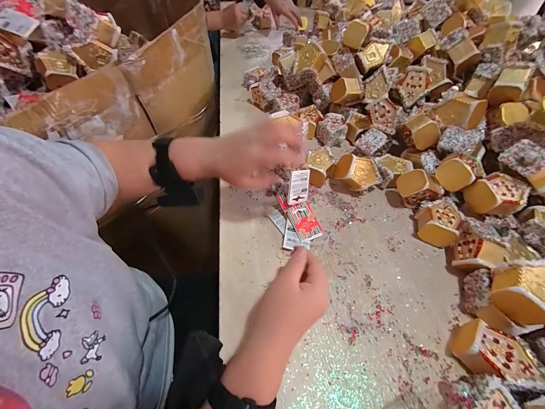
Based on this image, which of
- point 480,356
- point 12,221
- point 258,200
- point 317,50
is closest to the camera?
point 12,221

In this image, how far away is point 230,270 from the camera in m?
0.38

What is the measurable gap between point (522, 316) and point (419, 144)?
317 mm

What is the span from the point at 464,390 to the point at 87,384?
39.0cm

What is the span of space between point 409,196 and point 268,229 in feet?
0.86

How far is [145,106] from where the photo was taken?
47.8 centimetres

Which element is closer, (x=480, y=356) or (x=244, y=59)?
(x=480, y=356)

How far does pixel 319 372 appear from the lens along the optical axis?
29.9cm

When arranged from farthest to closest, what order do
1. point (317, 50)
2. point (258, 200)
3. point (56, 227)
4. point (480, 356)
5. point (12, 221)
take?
point (317, 50)
point (258, 200)
point (480, 356)
point (56, 227)
point (12, 221)

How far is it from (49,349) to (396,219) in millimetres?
495

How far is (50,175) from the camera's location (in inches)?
8.83

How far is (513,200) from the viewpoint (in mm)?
371

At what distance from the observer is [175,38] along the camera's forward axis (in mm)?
505

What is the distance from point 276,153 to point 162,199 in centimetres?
20.8

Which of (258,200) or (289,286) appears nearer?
(289,286)

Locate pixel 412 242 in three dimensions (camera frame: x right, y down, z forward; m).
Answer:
(0.244, 0.067, 0.420)

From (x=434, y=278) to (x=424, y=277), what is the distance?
0.02 metres

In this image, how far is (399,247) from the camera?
0.41m

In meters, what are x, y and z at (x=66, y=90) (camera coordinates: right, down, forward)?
(-0.312, -0.173, 0.362)

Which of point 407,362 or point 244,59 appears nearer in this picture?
point 407,362

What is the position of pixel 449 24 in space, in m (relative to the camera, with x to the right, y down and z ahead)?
(0.440, -0.448, 0.598)

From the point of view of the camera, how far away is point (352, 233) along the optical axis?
42.5 centimetres

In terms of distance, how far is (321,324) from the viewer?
0.33 meters
